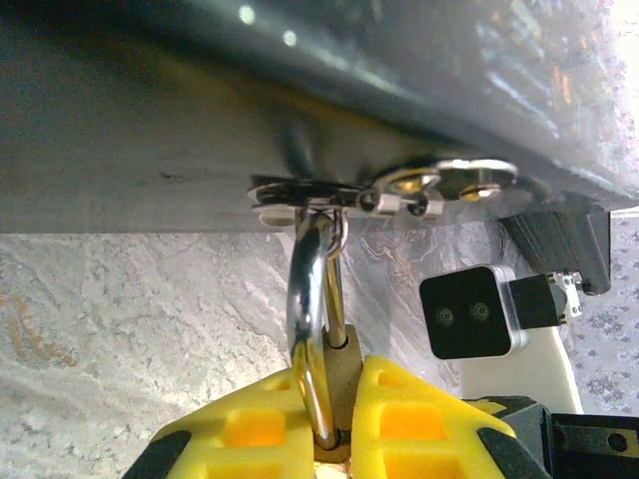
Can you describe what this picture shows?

Yellow gripper fingers hold a brass padlock whose shiny shackle hangs from a metal fitting on a dark grey surface, with a small black camera-like device off to the right.

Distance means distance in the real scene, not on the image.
What is the distance between the spot at (155, 283) and the spot at (545, 428), measured point to point?

Approximately 13.5 cm.

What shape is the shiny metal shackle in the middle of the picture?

U-shaped

how far between the small brass padlock at (346, 370) and the spot at (380, 335)

It comes to 13.8 cm.

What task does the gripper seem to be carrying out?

Handling a padlock

Which one is farther, camera-wise: the spot at (433, 268) or the small brass padlock at (346, 370)?

My answer is the spot at (433, 268).

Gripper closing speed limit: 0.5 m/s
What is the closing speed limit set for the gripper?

0.5 m/s

